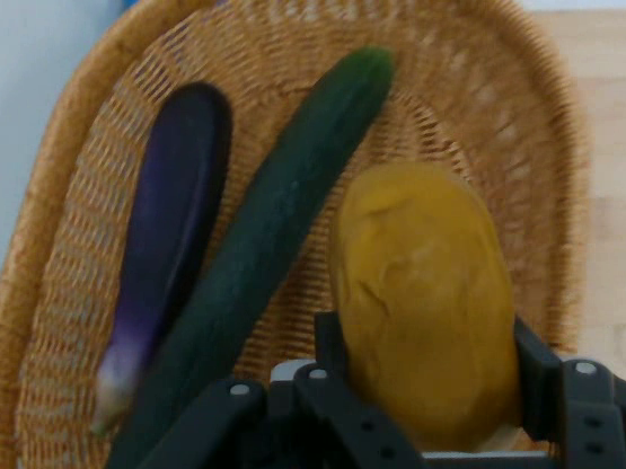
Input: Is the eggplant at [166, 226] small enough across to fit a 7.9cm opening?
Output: Yes.
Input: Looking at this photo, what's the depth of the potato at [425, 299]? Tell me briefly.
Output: Measured from the camera, the potato at [425, 299] is 16.0cm away.
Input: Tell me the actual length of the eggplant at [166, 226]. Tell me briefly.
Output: The real-world length of the eggplant at [166, 226] comes to approximately 18.9cm.
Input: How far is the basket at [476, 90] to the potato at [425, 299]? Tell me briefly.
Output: The actual distance between the basket at [476, 90] and the potato at [425, 299] is close to 23.7cm.
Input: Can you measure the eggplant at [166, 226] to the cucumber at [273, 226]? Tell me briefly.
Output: The Euclidean distance from the eggplant at [166, 226] to the cucumber at [273, 226] measures 6.4cm.
